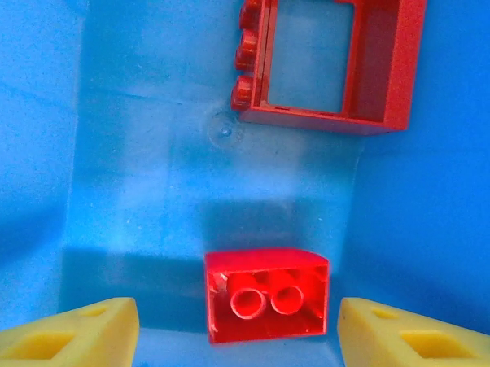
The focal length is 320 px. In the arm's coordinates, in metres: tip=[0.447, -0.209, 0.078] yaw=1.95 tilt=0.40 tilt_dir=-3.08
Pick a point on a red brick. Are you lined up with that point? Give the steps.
Red brick: at (267, 294)
Spot straight below the gripper: (228, 284)
Offset right in the picture ≈ 0.016 m
Offset up in the picture ≈ -0.005 m
Picture right, in the arm's axes = (cos(yaw), sin(yaw)) = (cos(1.95), sin(1.95)) = (-0.370, 0.929)
Picture up, in the arm's axes = (-sin(yaw), cos(yaw)) = (-0.929, -0.370)
Move = offset right × picture right + offset up × picture up = 0.016 × (-0.370, 0.929) + (-0.005) × (-0.929, -0.370) = (-0.001, 0.017) m
Goal = tip + move = (0.447, -0.209) + (-0.001, 0.017) = (0.446, -0.192) m
Length of the move = √((-0.001)² + 0.017²) = 0.017 m
Lined up (within 0.02 m)? 0.017 < 0.02, so yes
